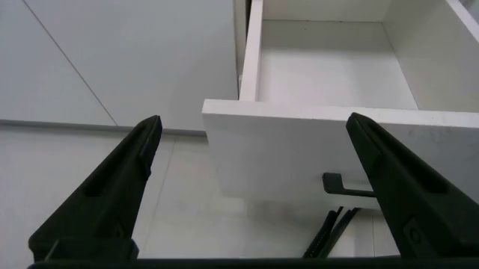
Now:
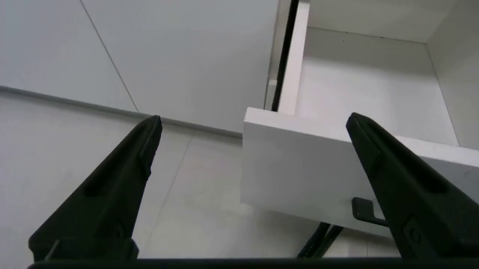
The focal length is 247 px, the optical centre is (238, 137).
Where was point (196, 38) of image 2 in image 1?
[161, 44]
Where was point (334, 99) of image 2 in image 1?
[300, 86]
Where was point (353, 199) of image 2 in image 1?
[323, 174]
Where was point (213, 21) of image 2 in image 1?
[174, 25]
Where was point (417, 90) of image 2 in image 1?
[377, 67]
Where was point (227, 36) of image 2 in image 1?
[191, 38]
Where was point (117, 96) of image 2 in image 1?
[93, 112]
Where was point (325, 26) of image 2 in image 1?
[285, 18]
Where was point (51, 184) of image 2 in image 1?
[37, 209]
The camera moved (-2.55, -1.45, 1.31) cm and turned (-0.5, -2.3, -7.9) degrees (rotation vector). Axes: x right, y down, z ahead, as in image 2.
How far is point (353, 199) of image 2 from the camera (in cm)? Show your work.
Same point in image 1: (323, 174)
Lens distortion: small
Without the rotation = (323, 174) rotated by (0.5, 2.3, 7.9) degrees = (328, 184)
Parallax in x = 328 - 353 = -25 px
Pixels from centre = 328 - 238 = 90 px
Depth = (focal length * move right - pixels from centre * move ahead) / parallax = (247 * (-2.55) - 90 * 1.31) / (-25) = (-629.85 - 117.9) / (-25) = -747.75 / (-25) = 29.9 cm
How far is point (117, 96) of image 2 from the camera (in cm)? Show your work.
Same point in image 1: (93, 112)
Lens distortion: small
Without the rotation = (93, 112) rotated by (0.5, 2.3, 7.9) degrees = (111, 92)
Parallax in x = 111 - 117 = -6 px, too small to triangulate
Depth ~ 71.7 cm
